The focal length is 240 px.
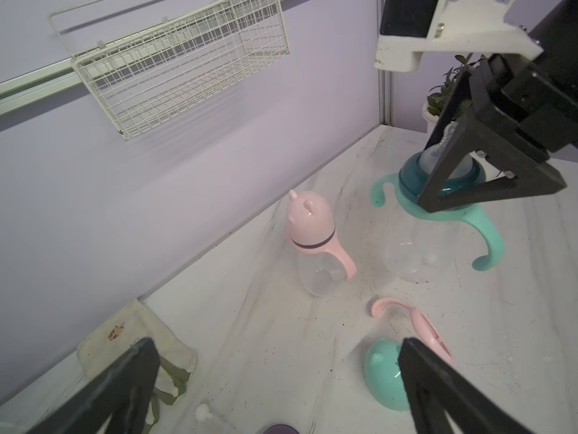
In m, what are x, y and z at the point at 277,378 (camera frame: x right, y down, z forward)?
(-0.016, 0.218, 0.355)

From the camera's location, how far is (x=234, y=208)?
0.617 metres

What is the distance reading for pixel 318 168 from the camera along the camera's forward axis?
2.423ft

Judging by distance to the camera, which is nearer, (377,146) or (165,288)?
(165,288)

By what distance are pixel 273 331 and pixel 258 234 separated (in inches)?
8.86

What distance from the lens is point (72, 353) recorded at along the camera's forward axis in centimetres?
47.3

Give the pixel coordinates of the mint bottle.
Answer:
(419,245)

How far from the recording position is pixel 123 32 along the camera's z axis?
1.187ft

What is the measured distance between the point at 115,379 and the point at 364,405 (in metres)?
0.330

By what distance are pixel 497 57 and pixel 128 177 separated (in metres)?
0.527

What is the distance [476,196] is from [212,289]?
1.504 ft

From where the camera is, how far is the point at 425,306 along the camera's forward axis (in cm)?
37.2

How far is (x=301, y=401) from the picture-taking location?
32.9 centimetres

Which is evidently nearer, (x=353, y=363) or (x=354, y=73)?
(x=353, y=363)

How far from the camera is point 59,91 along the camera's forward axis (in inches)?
13.25

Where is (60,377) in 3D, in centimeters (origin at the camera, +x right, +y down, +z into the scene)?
(-42.4, 27.8, 44.4)

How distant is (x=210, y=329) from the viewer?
0.436m

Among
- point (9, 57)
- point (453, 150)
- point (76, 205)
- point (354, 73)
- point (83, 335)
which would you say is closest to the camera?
point (453, 150)
